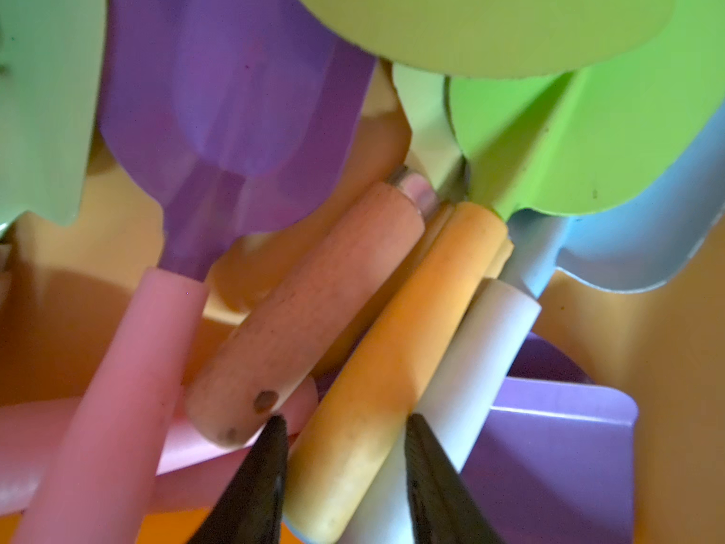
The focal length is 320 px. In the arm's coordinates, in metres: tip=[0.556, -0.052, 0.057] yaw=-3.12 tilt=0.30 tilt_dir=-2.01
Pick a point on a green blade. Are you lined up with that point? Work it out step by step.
Green blade: pixel (566, 16)
Going straight down, the gripper lands at: (343, 431)
Error right in the image ≈ 0.059 m
Error up in the image ≈ 0.108 m
Image right, in the arm's axes = (cos(yaw), sin(yaw)) = (cos(-3.12), sin(-3.12)) = (-1.000, -0.022)
Image up, in the arm's axes = (-sin(yaw), cos(yaw)) = (0.022, -1.000)
Move = error right × image right + error up × image up = 0.059 × (-1.000, -0.022) + 0.108 × (0.022, -1.000) = (-0.057, -0.109) m
Target = tip + move = (0.556, -0.052) + (-0.057, -0.109) = (0.499, -0.161) m
Length of the move = √((-0.057)² + (-0.109)²) = 0.123 m
Lined up (within 0.02 m)? 0.123 ≥ 0.02, so no
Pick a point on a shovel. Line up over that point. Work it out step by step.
Shovel: pixel (235, 87)
Going straight down, the gripper lands at: (343, 431)
Error right in the image ≈ -0.027 m
Error up in the image ≈ 0.093 m
Image right, in the arm's axes = (cos(yaw), sin(yaw)) = (cos(-3.12), sin(-3.12)) = (-1.000, -0.022)
Image up, in the arm's axes = (-sin(yaw), cos(yaw)) = (0.022, -1.000)
Move = error right × image right + error up × image up = -0.027 × (-1.000, -0.022) + 0.093 × (0.022, -1.000) = (0.029, -0.092) m
Target = tip + move = (0.556, -0.052) + (0.029, -0.092) = (0.585, -0.144) m
Length of the move = √(0.029² + (-0.092)²) = 0.096 m
Lined up before moving (within 0.02 m)? 0.096 ≥ 0.02, so no
